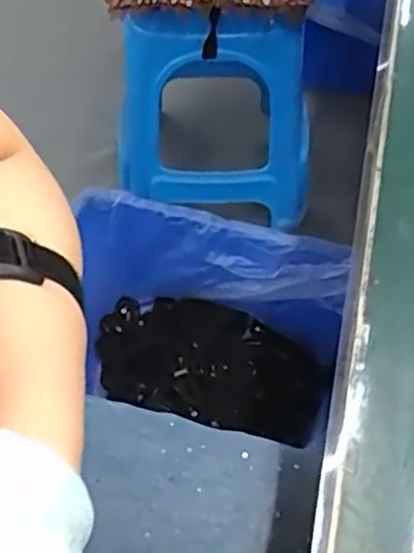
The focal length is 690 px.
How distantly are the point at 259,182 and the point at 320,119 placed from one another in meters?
0.298

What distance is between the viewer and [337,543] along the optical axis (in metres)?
0.281

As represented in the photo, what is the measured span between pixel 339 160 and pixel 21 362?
4.124ft

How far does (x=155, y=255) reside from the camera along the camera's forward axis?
3.598ft

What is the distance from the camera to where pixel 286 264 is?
3.342 feet

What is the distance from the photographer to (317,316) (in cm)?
103.4

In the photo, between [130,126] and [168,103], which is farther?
[168,103]

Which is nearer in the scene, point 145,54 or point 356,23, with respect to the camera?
point 145,54

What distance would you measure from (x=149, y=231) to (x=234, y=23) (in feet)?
1.095

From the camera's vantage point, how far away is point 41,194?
0.340 metres

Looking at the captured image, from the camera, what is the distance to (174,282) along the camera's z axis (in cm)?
111.9

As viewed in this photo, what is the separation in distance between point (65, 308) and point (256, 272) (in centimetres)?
77.7

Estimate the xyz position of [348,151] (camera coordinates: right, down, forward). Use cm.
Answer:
(28.9, -25.4, 142.1)

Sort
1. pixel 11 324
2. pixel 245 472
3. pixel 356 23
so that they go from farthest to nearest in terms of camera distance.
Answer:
1. pixel 356 23
2. pixel 245 472
3. pixel 11 324

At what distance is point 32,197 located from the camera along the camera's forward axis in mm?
338

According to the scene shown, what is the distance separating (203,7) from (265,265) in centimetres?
37.5

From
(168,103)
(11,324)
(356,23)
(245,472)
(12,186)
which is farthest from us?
(168,103)

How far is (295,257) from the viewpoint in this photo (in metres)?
1.008

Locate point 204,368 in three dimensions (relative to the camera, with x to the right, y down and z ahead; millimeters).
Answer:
(-5, 143, 1079)

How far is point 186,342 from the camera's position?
3.605 ft

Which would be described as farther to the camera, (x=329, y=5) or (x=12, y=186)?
(x=329, y=5)

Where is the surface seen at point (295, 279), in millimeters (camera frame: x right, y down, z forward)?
(129, 4, 1020)

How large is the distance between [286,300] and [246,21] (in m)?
0.413
